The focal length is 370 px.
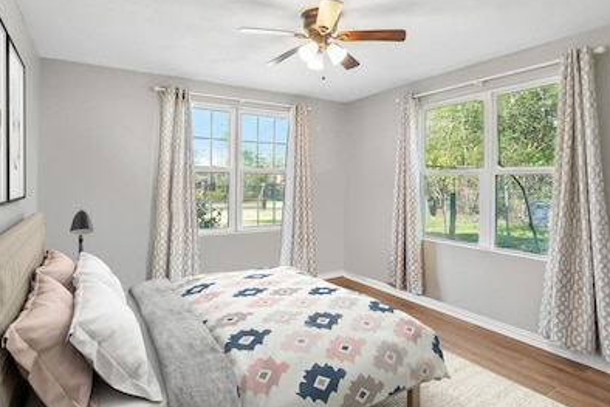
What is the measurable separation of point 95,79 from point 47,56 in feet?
1.31

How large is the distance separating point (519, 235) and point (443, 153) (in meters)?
1.06

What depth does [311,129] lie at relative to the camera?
4.60 meters

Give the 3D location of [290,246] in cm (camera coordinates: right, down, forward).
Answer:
(-19, 50, 439)

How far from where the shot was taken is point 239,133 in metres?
4.16

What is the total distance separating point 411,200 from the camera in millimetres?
3940

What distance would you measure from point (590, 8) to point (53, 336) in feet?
11.0

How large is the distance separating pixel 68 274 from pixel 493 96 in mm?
3536

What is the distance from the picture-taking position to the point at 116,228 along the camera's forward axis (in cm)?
351

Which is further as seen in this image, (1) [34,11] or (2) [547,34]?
(2) [547,34]

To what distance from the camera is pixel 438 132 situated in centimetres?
385

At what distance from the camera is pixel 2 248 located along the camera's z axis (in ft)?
4.13

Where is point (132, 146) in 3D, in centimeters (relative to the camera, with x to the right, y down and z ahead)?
(-171, -58, 352)

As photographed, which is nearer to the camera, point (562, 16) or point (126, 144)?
point (562, 16)

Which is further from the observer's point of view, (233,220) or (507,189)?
(233,220)

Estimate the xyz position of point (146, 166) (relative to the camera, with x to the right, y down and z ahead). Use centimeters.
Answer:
(-160, -39, 361)

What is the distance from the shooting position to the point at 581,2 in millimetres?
2232

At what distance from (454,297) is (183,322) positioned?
9.06 feet

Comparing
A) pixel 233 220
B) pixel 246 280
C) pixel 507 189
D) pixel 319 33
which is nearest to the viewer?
pixel 319 33

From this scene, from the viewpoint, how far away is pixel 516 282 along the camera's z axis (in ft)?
10.5

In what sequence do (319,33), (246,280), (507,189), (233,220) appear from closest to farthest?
(319,33) → (246,280) → (507,189) → (233,220)

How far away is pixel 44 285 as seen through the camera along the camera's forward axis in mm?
1617

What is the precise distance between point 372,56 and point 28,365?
3057 millimetres
